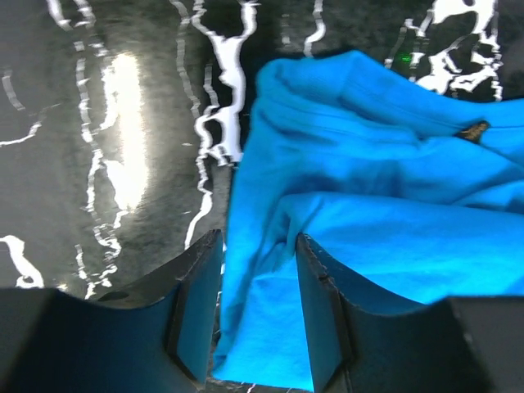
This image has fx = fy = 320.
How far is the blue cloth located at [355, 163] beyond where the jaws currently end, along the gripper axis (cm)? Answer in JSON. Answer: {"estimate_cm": 3.0}
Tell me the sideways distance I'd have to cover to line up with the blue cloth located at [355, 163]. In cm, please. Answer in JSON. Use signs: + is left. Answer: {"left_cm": -4.6}
